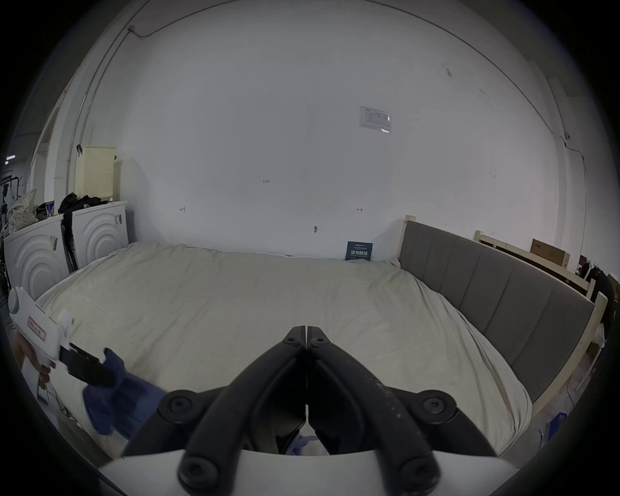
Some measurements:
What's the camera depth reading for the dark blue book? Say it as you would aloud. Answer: one thousand two hundred nineteen millimetres
